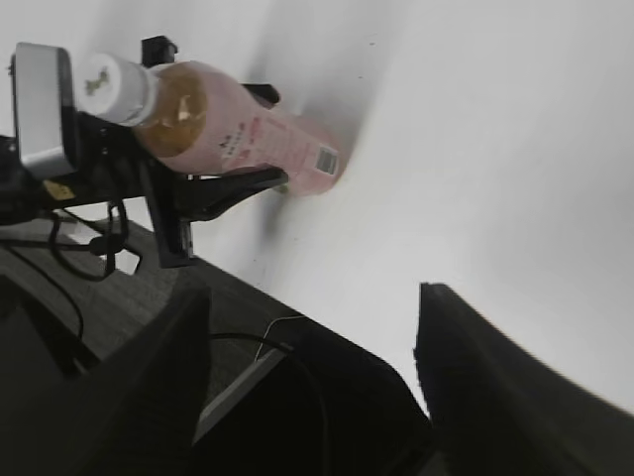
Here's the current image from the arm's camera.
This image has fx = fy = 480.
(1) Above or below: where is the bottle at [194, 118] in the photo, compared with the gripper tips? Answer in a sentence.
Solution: In the photo, the bottle at [194, 118] is above the gripper tips.
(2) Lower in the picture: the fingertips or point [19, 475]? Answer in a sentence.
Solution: In the picture, point [19, 475] appears lower than the fingertips.
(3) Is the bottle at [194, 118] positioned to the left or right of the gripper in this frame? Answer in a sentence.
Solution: The lateral correction needed for the bottle at [194, 118] is to the left.
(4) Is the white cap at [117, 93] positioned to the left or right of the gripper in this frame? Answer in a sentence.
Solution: The lateral correction needed for the white cap at [117, 93] is to the left.
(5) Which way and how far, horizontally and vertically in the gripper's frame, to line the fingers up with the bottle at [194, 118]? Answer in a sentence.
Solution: To center the bottle at [194, 118] on the tool axis, the gripper moves 2.1 inches left and 0.9 inches up.
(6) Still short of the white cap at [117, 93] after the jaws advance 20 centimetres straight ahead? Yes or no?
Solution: No
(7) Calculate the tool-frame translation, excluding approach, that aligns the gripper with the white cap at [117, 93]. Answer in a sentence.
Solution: The alignment correction needed for the white cap at [117, 93] in the end effector's frame is 3.0 inches left and 1.5 inches up.
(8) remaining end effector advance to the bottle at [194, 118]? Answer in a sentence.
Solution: Projected onto the approach axis, the distance from the fingertips to the bottle at [194, 118] comes to 4.9 inches.
